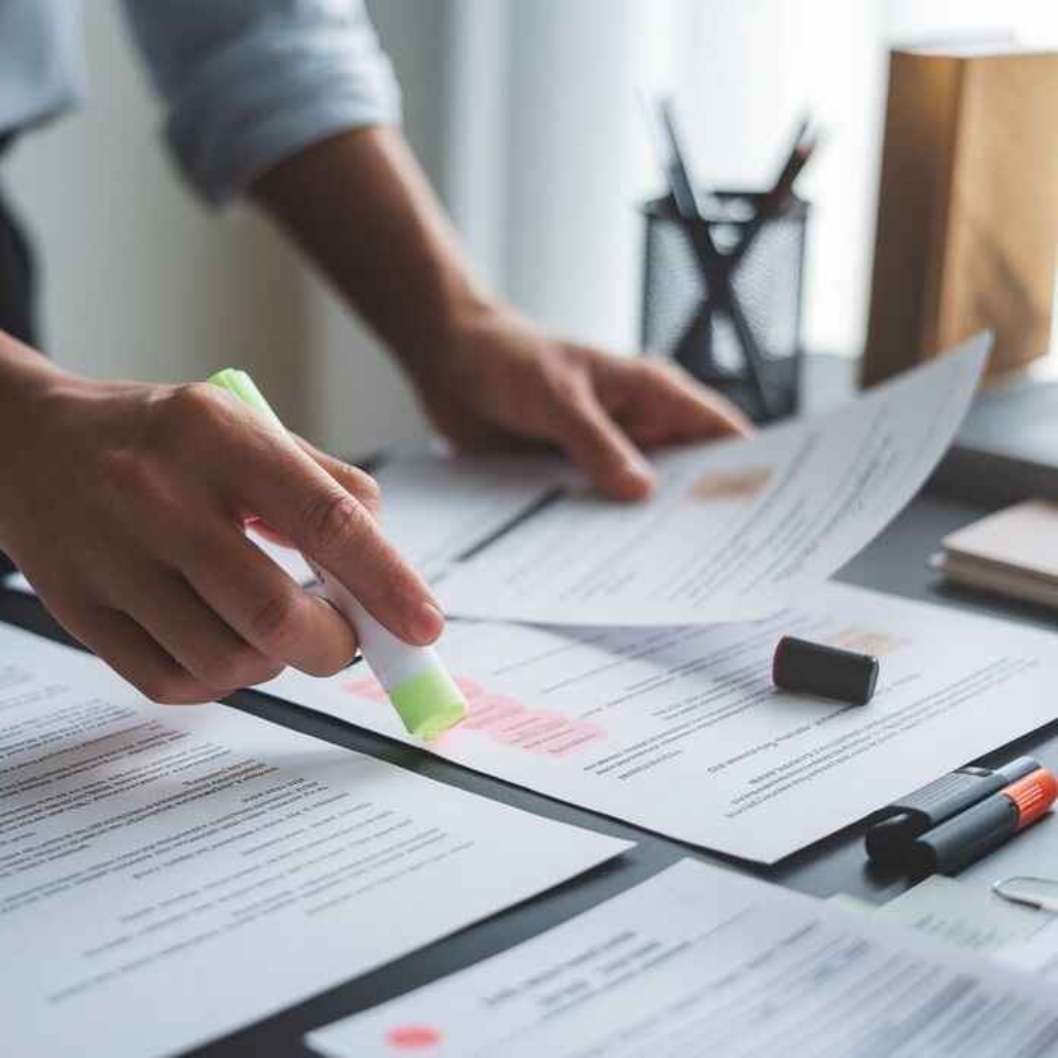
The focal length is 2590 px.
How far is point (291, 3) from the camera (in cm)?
113.5
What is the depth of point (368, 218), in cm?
115.0
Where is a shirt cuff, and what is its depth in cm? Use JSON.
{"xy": [275, 102], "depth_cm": 113.8}
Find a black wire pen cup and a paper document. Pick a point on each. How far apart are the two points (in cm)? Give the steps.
Black wire pen cup: at (710, 295), depth: about 112.6 cm
Paper document: at (725, 517), depth: about 97.6 cm
Difference across the image: about 10.1 cm
Depth difference = 112.6 - 97.6 = 15.0 cm
Distance = sqrt(difference across the image^2 + depth difference^2) = sqrt(10.1^2 + 15.0^2) = 18.1 cm
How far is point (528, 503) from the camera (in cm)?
102.8
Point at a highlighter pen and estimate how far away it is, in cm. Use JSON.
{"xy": [376, 640], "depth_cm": 80.6}
